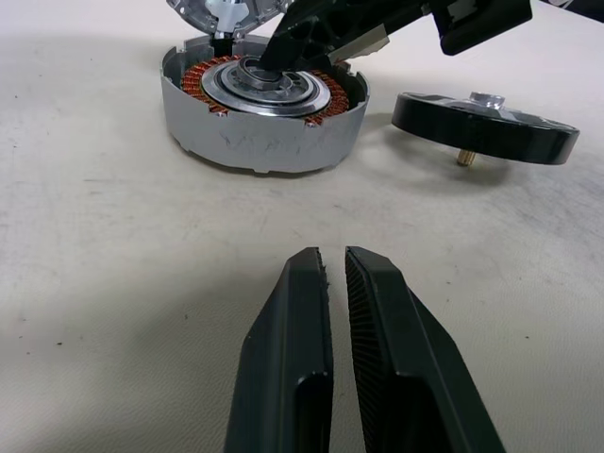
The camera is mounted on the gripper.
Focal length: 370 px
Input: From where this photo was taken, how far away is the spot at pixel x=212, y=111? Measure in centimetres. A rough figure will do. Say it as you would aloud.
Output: Fourteen centimetres
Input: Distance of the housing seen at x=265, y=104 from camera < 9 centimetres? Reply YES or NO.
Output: NO
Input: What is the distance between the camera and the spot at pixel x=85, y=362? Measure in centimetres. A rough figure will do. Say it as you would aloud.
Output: Nine centimetres
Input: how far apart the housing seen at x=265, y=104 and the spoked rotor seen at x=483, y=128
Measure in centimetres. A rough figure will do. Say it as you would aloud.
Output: Nine centimetres
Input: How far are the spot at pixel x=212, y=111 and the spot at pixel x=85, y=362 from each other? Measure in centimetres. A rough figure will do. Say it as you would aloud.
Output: Nine centimetres
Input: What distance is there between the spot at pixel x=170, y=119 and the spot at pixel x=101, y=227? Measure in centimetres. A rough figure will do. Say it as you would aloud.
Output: Six centimetres
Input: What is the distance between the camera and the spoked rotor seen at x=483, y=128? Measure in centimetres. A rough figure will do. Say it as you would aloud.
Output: Sixteen centimetres
